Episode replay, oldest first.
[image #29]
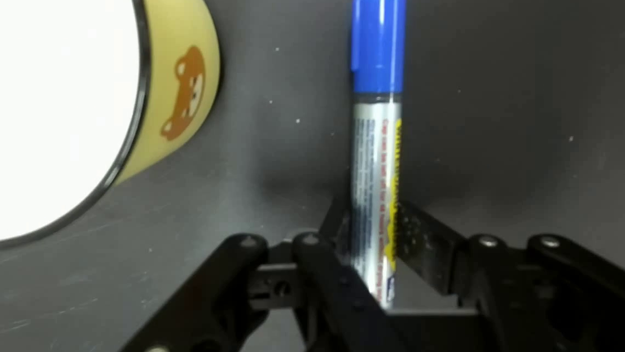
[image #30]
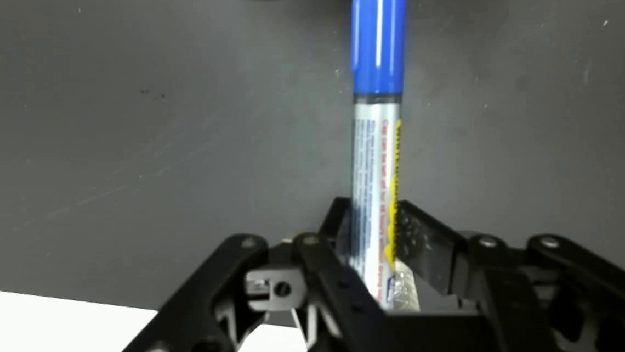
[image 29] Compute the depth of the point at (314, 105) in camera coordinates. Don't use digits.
seven inches

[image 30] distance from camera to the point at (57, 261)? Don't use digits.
eighteen inches

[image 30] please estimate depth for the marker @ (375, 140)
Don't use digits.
six inches

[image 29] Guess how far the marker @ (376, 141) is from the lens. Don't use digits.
six inches

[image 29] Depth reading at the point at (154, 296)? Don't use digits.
eight inches

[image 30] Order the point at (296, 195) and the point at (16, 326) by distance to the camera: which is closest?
the point at (296, 195)

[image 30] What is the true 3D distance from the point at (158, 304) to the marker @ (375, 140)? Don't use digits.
sixteen inches

